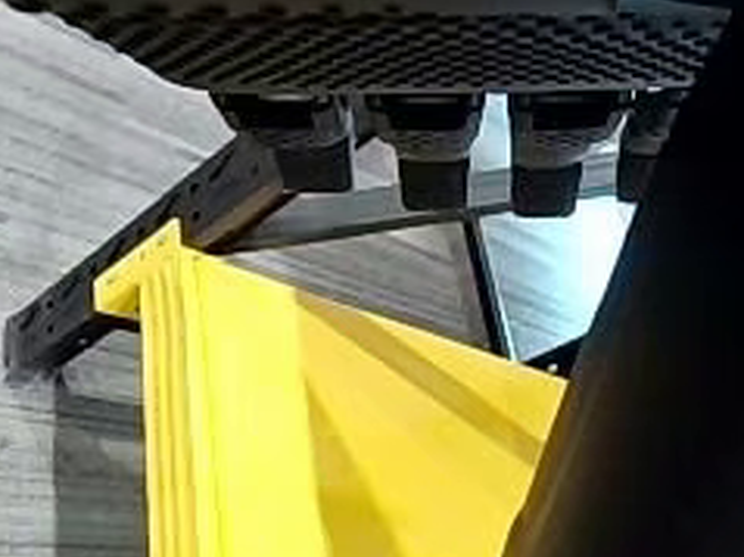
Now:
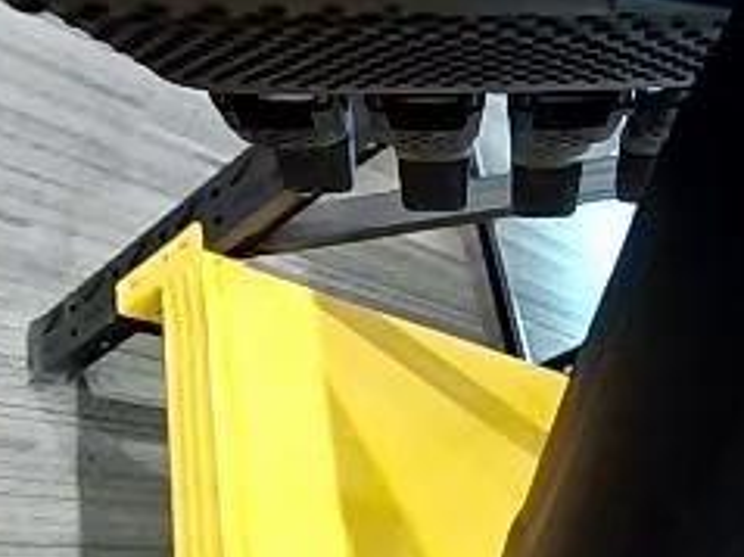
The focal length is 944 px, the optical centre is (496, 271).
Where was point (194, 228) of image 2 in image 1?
[172, 224]
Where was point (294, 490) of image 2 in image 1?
[271, 489]
